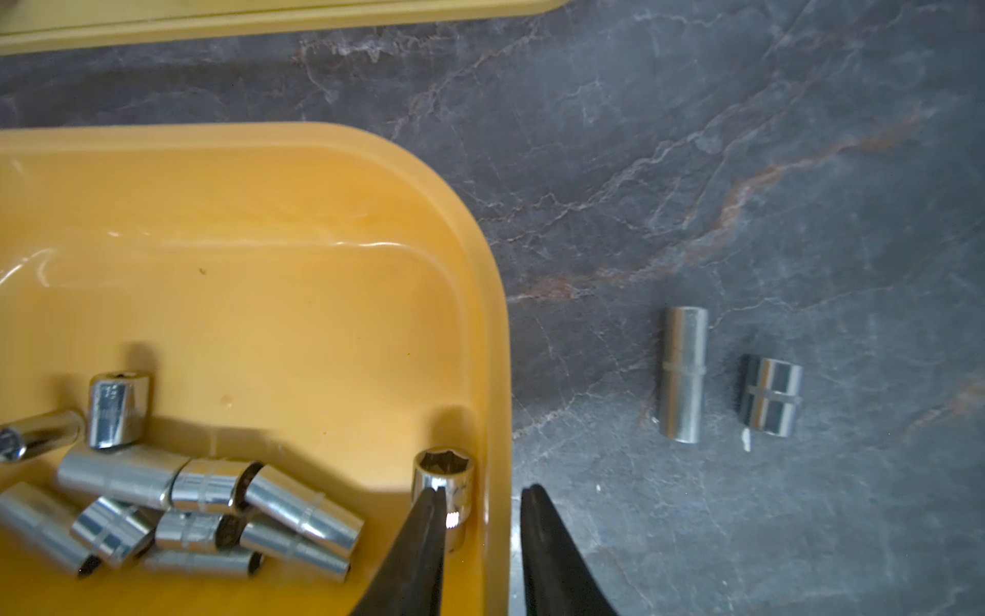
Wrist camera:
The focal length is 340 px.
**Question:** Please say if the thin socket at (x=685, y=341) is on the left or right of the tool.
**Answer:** right

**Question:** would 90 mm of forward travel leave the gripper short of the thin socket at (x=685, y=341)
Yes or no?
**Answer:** no

